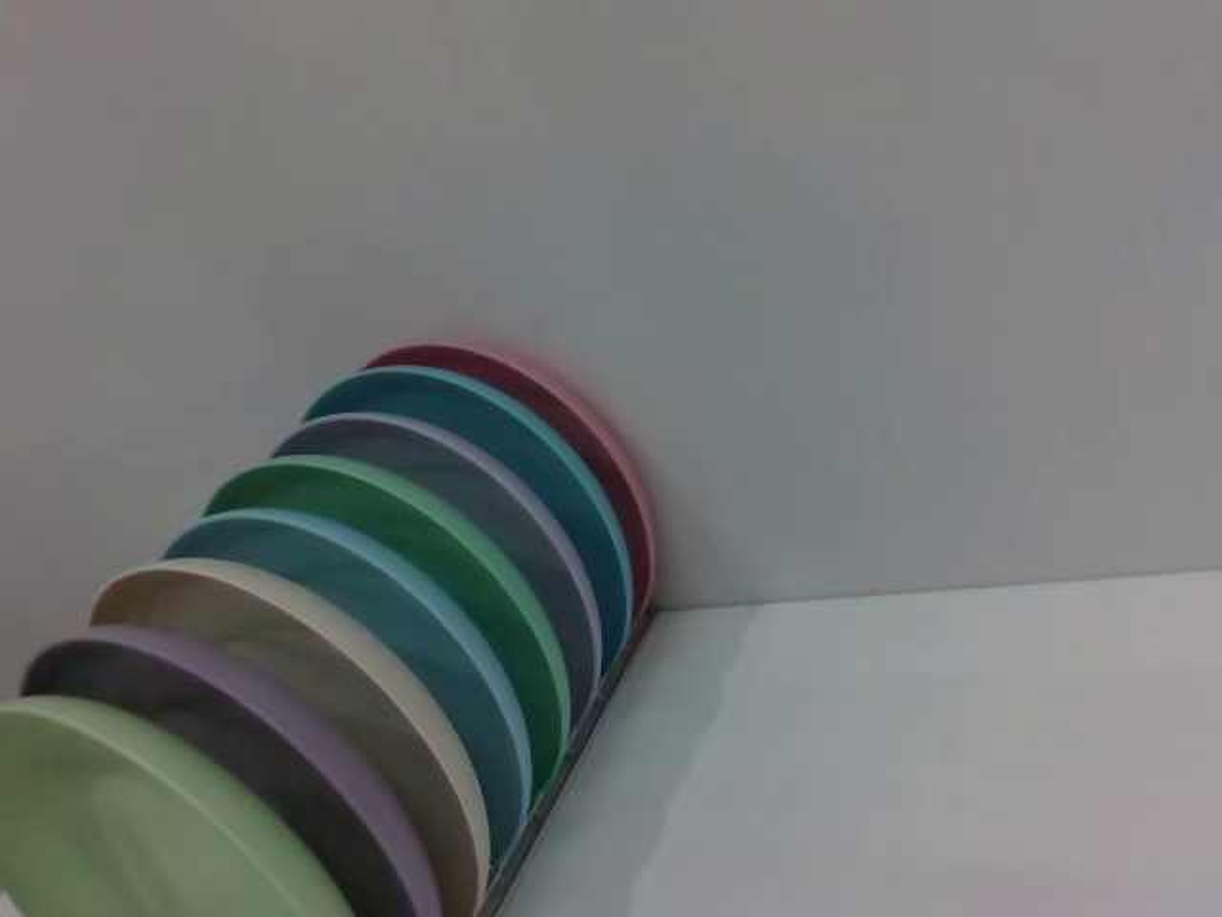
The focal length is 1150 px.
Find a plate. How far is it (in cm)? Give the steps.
Location: (210, 698)
Opposite edges: (75, 638), (433, 873)
Apparent size = √((433 − 75)² + (873 − 638)²) = 428 px
True size ≈ 14.6 cm
Distance = focal length × true size ÷ apparent size = 1150 × 14.6 ÷ 428 = 39.2 cm
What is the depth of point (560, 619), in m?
0.49
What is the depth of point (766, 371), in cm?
49.8
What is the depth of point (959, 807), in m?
0.41
